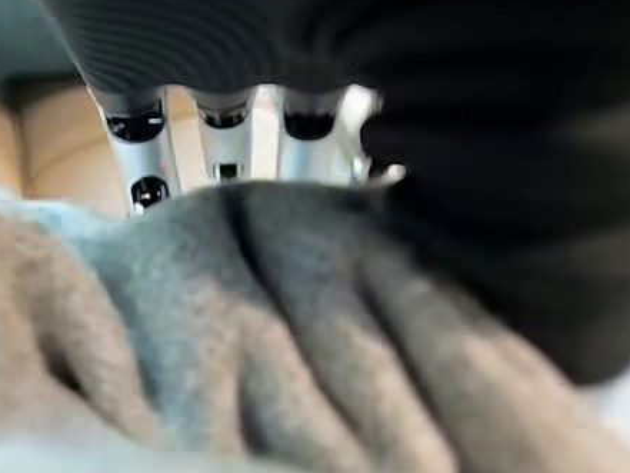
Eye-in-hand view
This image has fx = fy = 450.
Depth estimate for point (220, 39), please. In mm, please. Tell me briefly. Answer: Point (220, 39) is at a depth of 78 millimetres.
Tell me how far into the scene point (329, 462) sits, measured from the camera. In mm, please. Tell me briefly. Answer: Point (329, 462) sits 61 millimetres from the camera.
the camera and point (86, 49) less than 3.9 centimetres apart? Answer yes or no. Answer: no
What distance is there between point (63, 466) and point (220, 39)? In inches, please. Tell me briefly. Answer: Point (63, 466) and point (220, 39) are 2.7 inches apart.
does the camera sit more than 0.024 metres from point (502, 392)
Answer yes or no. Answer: yes
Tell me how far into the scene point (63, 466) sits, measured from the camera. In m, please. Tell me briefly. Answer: Measured from the camera, point (63, 466) is 0.054 metres away.
